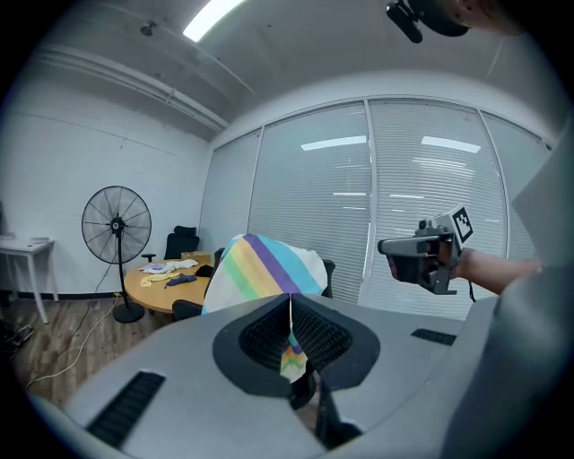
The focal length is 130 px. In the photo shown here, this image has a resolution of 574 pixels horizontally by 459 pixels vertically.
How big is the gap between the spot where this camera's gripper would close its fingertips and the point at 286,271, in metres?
0.09

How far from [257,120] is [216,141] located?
0.97 meters

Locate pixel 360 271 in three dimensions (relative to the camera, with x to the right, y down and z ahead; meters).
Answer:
(0.482, 0.290, 0.803)

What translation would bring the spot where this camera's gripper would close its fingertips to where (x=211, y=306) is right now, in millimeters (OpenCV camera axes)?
(-116, 59, 51)

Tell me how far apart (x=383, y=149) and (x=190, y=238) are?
2.48 metres

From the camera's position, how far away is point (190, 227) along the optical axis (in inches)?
73.49

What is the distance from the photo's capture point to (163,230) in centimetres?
157.0

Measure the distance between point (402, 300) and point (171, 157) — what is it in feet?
9.98

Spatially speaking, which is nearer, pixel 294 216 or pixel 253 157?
pixel 294 216

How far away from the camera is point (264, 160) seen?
1.31m

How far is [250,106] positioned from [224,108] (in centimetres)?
84.9

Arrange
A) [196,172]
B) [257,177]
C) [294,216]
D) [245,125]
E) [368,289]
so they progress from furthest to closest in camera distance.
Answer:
1. [196,172]
2. [245,125]
3. [257,177]
4. [294,216]
5. [368,289]

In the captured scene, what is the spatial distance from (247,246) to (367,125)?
4.062 ft

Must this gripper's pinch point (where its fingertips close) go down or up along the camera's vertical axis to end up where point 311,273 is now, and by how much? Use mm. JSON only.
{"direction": "down", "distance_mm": 23}

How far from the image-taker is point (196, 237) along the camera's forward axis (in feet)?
5.97

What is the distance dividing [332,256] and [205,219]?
1.79 m

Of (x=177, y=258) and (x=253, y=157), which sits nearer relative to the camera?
(x=253, y=157)

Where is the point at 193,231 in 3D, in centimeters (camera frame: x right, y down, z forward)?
(-146.3, 6.9, 184.9)

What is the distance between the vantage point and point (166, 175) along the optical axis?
1.51 m

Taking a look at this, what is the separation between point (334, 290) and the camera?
875mm

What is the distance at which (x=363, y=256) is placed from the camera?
80.5cm

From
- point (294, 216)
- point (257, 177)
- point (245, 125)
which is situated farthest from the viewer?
point (245, 125)

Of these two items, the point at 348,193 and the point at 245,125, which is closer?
the point at 348,193

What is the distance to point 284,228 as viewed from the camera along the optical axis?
1.12 m

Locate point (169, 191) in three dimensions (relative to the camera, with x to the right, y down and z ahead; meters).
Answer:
(-1.732, -0.530, 1.586)

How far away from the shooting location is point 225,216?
60.78 inches

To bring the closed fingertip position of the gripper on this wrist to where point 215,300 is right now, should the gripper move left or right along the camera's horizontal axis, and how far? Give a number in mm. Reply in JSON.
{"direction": "left", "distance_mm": 110}
